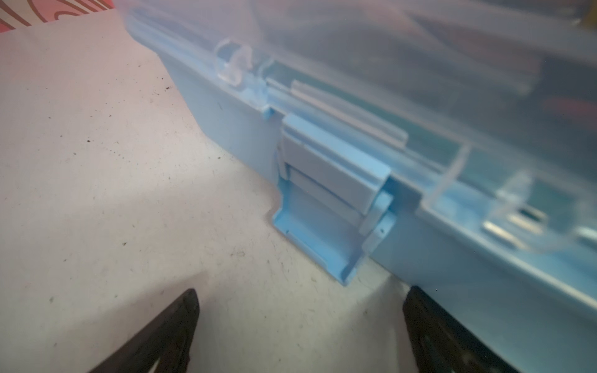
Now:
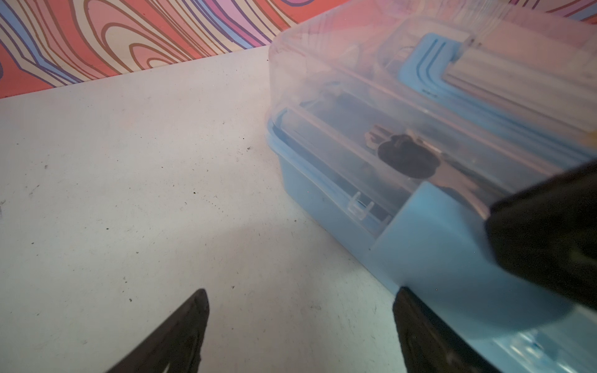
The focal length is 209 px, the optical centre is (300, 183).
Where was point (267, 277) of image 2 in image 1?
[175, 226]
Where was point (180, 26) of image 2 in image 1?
out of view
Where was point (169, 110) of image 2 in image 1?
[71, 59]
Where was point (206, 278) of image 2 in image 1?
[87, 238]
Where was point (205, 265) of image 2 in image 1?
[89, 222]
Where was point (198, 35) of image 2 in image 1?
out of view
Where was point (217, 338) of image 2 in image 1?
[91, 312]
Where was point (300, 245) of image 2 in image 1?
[223, 184]
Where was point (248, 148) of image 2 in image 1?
[167, 88]
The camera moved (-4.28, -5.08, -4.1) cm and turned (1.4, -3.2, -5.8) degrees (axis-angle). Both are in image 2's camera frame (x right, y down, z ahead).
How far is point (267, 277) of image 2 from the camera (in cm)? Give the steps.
Match in image 1: (175, 226)
Lens distortion: small, but non-square pixels can throw off triangulation
Depth by eye: about 16.7 cm
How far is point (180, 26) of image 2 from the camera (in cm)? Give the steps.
Match in image 1: out of view, so can't triangulate
Depth by eye: about 34.6 cm
